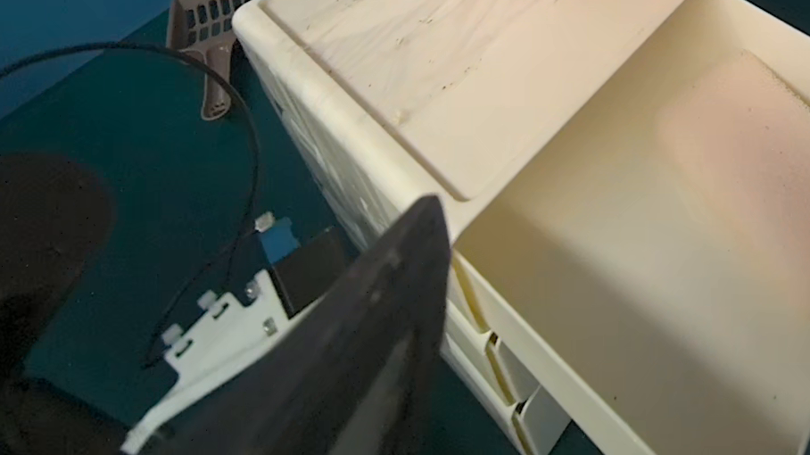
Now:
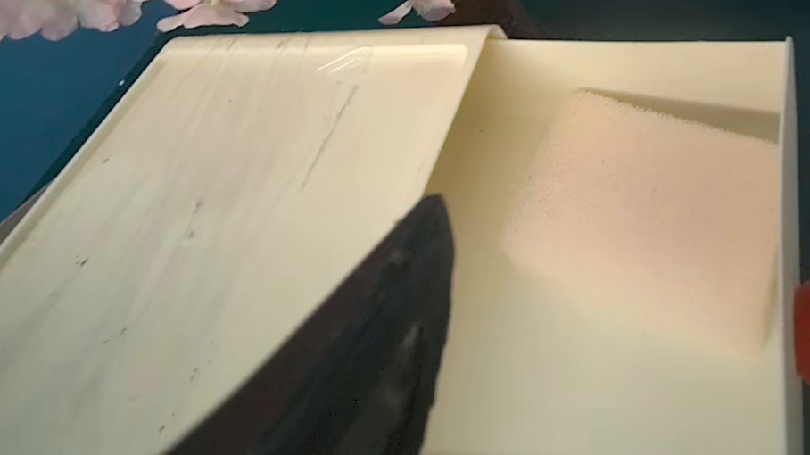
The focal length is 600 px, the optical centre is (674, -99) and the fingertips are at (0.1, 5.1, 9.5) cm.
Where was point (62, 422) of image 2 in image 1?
[386, 50]
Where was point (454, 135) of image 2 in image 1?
[662, 27]
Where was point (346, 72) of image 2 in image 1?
out of view
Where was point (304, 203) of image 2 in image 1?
[554, 11]
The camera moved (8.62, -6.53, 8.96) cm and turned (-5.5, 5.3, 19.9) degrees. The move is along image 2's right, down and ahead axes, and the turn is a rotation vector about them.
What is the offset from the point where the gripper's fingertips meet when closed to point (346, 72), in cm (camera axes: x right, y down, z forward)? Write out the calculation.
In image 1: out of view, so can't triangulate
Depth ≈ 29.2 cm
Right of the camera ≈ -16.0 cm
Down from the camera ≈ 7.8 cm
From the fingertips = (right, down, depth) − fingertips = (-16.0, 7.8, 29.2) − (0.1, 5.1, 9.5) = (-16.1, 2.7, 19.7) cm
Would the fingertips close on that exact spot? no
